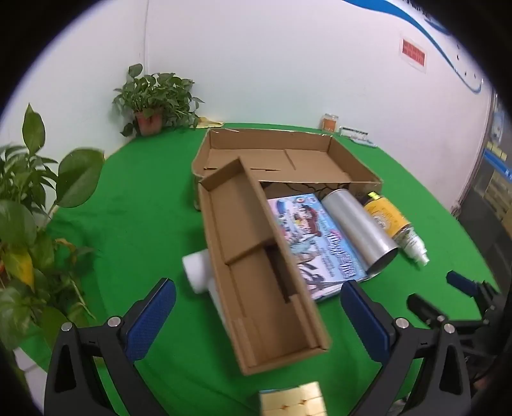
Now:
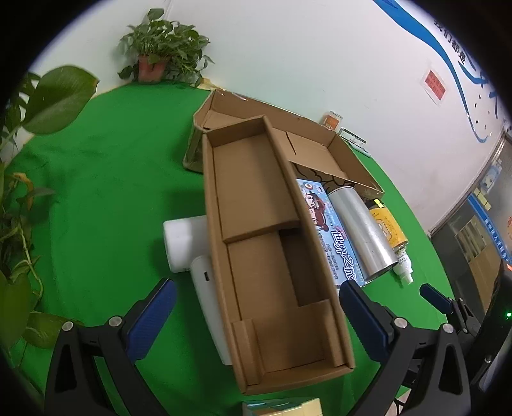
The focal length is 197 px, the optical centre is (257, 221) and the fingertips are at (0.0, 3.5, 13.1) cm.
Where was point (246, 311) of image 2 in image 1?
[249, 313]
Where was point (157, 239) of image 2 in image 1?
[184, 272]
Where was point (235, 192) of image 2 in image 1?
[227, 225]
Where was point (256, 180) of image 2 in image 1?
[241, 212]
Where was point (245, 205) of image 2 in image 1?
[235, 233]
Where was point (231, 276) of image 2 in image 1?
[234, 288]
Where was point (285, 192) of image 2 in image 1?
[262, 216]
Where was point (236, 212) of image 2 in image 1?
[231, 240]
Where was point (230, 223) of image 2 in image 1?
[227, 249]
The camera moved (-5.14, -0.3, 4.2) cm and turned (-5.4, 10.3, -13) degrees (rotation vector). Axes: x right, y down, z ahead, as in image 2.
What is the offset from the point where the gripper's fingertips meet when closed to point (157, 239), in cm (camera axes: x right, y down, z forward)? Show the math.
In image 1: (184, 272)
Lens distortion: small
Without the rotation = (184, 272) rotated by (5.4, -10.3, 13) degrees = (134, 233)
Parallax in x = 134 - 157 = -23 px
Pixels from centre = 134 - 257 = -123 px
Depth = (focal length × move right - pixels from centre × move ahead) / parallax = (197 × (-5.14) - (-123) × 4.2) / (-23) = (-1012.58 - (-516.6)) / (-23) = -495.98 / (-23) = 21.6 cm
Right of the camera ≈ -12.0 cm
Down from the camera ≈ 2.2 cm
From the fingertips = (right, down, depth) - fingertips = (-12.0, 2.2, 21.6) - (0.0, 3.5, 13.1) = (-12.0, -1.3, 8.5) cm
Would closing now pinch that exact spot? no
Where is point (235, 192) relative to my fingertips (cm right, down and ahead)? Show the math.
In image 1: (227, 225)
Lens distortion: small
Without the rotation = (227, 225) rotated by (5.4, -10.3, 13) degrees = (191, 195)
Parallax in x = 191 - 235 = -44 px
Pixels from centre = 191 - 257 = -66 px
Depth = (focal length × move right - pixels from centre × move ahead) / parallax = (197 × (-5.14) - (-66) × 4.2) / (-44) = (-1012.58 - (-277.2)) / (-44) = -735.38 / (-44) = 16.7 cm
Right of the camera = (x - centre x) × depth / focal length = (235 - 257) × 16.7 / 197 = -1.9 cm
Down from the camera = (y - centre y) × depth / focal length = (192 - 221) × 16.7 / 197 = -2.5 cm
From the fingertips = (right, down, depth) - fingertips = (-1.9, -2.5, 16.7) - (0.0, 3.5, 13.1) = (-1.9, -6.0, 3.6) cm
Would closing now pinch that exact spot? no
